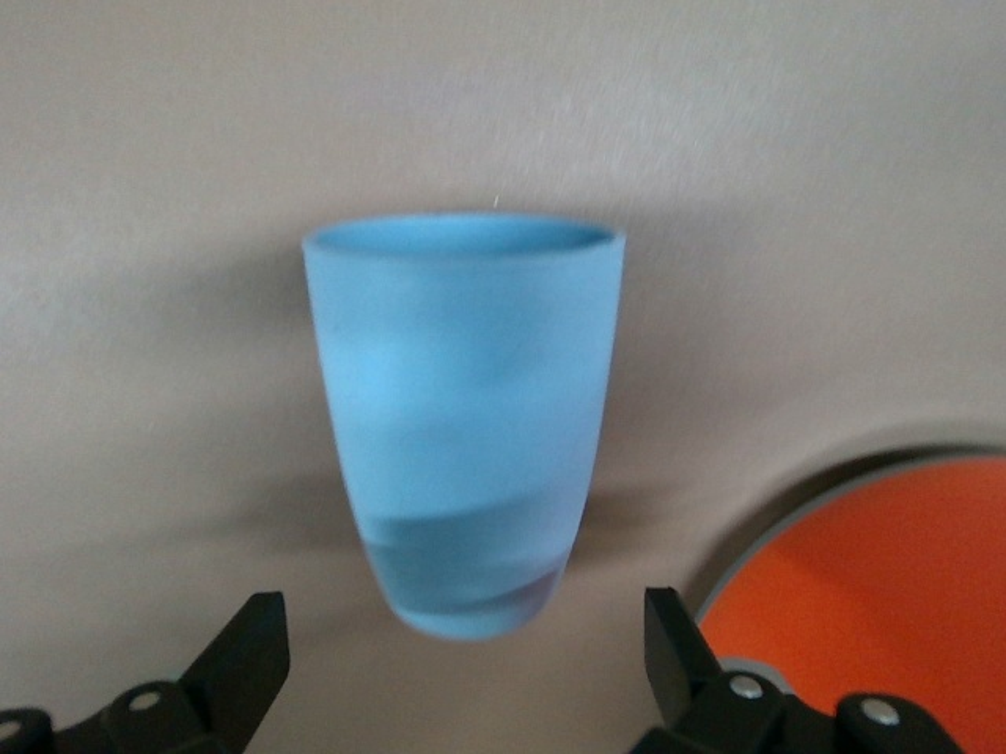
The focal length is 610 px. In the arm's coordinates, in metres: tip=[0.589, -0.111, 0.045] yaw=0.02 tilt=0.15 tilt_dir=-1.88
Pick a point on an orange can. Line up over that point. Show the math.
Orange can: at (882, 597)
Where the gripper would land: (469, 586)
Offset right in the picture ≈ 0.110 m
Offset up in the picture ≈ 0.002 m
Picture right, in the arm's axes = (cos(yaw), sin(yaw)) = (cos(0.02), sin(0.02)) = (1.000, 0.020)
Picture up, in the arm's axes = (-sin(yaw), cos(yaw)) = (-0.020, 1.000)
Move = offset right × picture right + offset up × picture up = 0.110 × (1.000, 0.020) + 0.002 × (-0.020, 1.000) = (0.110, 0.004) m
Goal = tip + move = (0.589, -0.111) + (0.110, 0.004) = (0.699, -0.107) m
Distance to move = √(0.110² + 0.004²) = 0.110 m
Lined up before moving (within 0.02 m)? 0.110 ≥ 0.02, so no
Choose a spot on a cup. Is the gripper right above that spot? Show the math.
Cup: at (462, 423)
Where the gripper would land: (469, 586)
Offset right in the picture ≈ 0.000 m
Offset up in the picture ≈ 0.051 m
Picture right, in the arm's axes = (cos(yaw), sin(yaw)) = (cos(0.02), sin(0.02)) = (1.000, 0.020)
Picture up, in the arm's axes = (-sin(yaw), cos(yaw)) = (-0.020, 1.000)
Move = offset right × picture right + offset up × picture up = 0.000 × (1.000, 0.020) + 0.051 × (-0.020, 1.000) = (-0.001, 0.051) m
Goal = tip + move = (0.589, -0.111) + (-0.001, 0.051) = (0.588, -0.060) m
Distance to move = √((-0.001)² + 0.051²) = 0.051 m
Lined up (within 0.02 m)? 0.051 ≥ 0.02, so no
